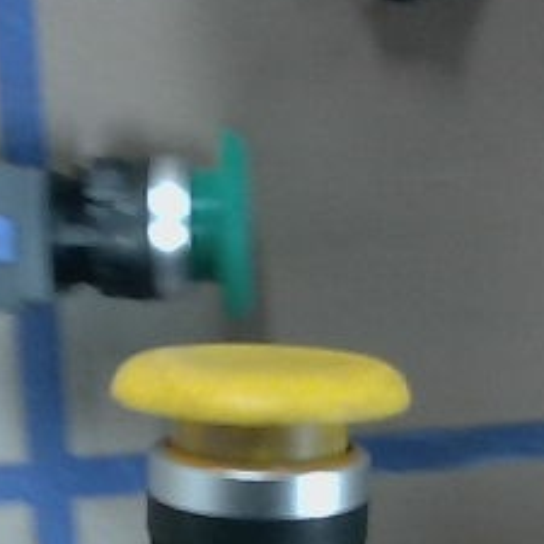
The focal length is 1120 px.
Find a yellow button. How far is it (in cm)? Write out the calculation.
Location: (238, 383)
Opposite edges: (112, 384), (407, 384)
Span in pixels = 407 - 112 = 295 px
Physical span ≈ 3.6 cm
Depth = focal length · physical span / span in pixels = 1120 · 3.6 / 295 = 13.7 cm
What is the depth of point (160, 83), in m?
0.248
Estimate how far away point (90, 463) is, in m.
0.258
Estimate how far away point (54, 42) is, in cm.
24.6
